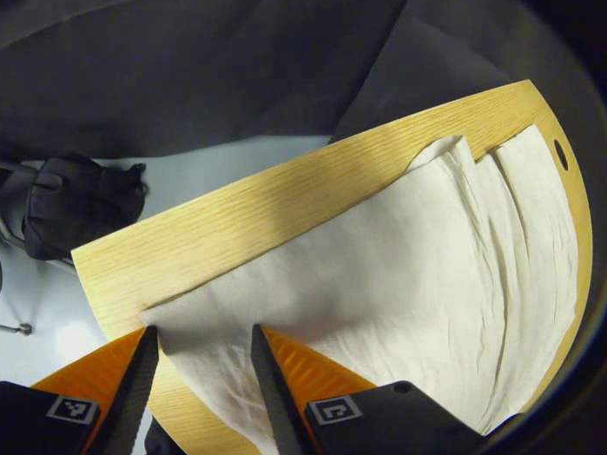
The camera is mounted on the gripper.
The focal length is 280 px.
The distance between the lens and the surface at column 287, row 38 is 400 mm.
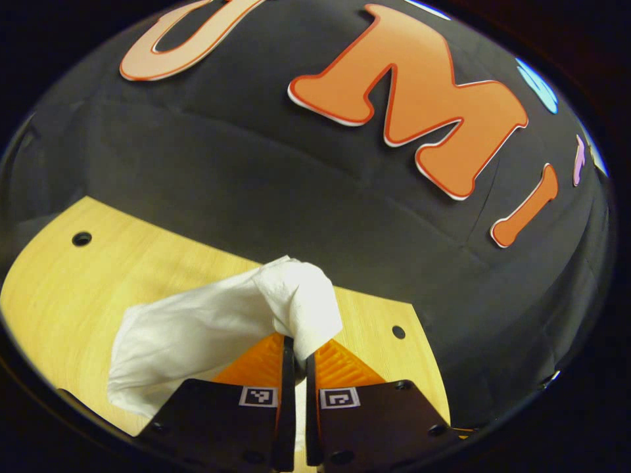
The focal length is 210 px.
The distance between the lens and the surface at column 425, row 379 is 391 mm.
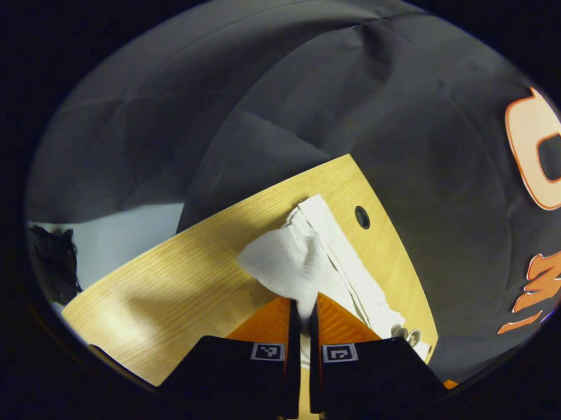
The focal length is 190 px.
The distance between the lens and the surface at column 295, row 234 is 177 mm.
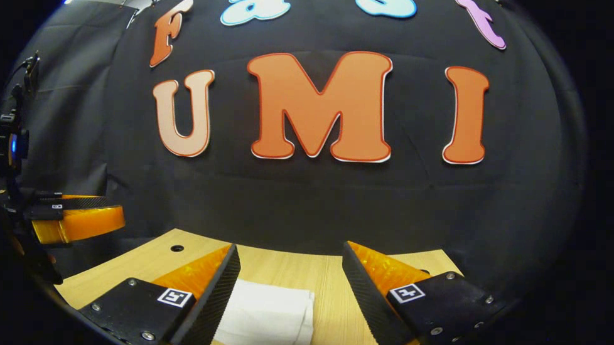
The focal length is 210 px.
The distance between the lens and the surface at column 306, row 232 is 578 mm.
